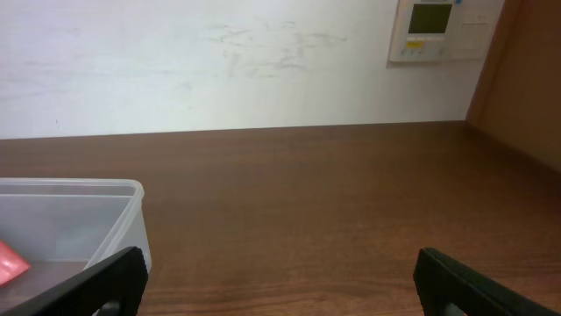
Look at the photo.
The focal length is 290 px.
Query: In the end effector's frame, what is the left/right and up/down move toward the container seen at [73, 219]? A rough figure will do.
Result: Move 20 centimeters to the left and 10 centimeters down.
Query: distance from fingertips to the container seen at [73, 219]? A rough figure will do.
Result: Around 28 centimeters, I'd say.
